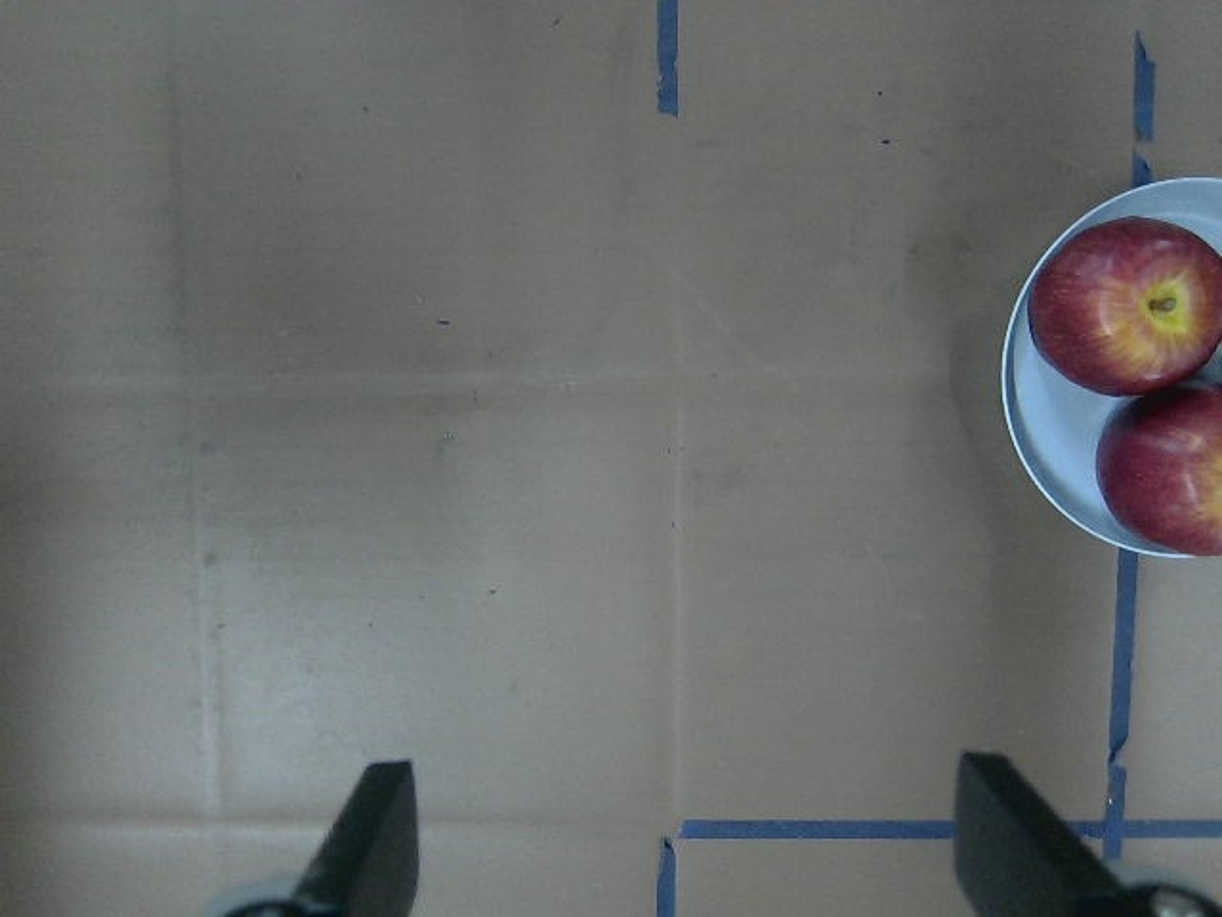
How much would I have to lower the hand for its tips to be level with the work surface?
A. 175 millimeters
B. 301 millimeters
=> B
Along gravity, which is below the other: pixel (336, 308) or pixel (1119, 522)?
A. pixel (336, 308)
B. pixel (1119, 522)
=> A
